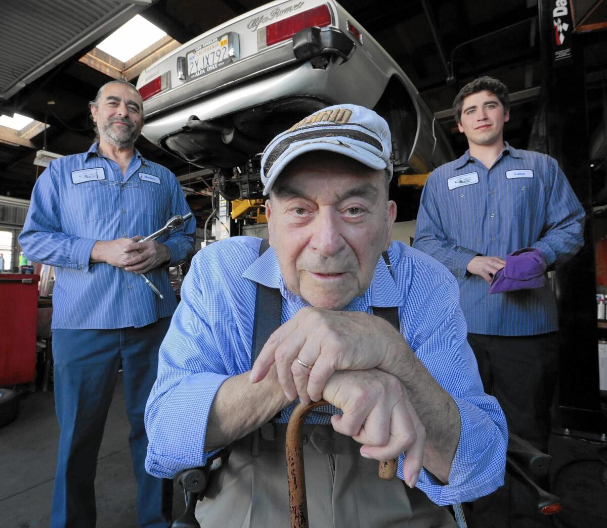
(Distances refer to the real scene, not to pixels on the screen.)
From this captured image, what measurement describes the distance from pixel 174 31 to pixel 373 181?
3.95 m

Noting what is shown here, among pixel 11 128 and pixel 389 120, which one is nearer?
pixel 389 120

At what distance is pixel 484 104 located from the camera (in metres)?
1.64

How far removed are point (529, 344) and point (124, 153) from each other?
204cm

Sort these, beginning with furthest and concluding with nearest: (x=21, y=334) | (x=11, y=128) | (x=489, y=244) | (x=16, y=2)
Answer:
(x=11, y=128), (x=21, y=334), (x=16, y=2), (x=489, y=244)

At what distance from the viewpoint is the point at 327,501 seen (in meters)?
0.71

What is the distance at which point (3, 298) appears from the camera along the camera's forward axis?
10.5ft

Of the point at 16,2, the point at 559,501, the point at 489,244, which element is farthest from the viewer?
the point at 16,2

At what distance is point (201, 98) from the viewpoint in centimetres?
223

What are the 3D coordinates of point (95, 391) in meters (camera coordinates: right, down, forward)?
(-0.84, 0.52, 1.42)

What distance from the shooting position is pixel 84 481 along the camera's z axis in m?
1.36

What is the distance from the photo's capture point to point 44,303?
414cm

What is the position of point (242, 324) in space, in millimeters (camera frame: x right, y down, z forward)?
(-147, 145, 838)

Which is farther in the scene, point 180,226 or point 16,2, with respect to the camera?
point 16,2

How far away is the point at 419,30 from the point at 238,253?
4.25 m

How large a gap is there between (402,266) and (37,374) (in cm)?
428

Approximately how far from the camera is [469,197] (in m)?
1.65

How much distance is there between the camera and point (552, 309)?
4.93 ft

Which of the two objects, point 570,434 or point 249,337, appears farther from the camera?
point 570,434

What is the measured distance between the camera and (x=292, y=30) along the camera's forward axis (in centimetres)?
185

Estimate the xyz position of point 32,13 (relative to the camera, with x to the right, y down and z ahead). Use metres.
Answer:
(-1.88, -1.74, 2.43)

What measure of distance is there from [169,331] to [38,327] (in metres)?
4.11

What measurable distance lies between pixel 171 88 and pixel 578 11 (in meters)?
2.49
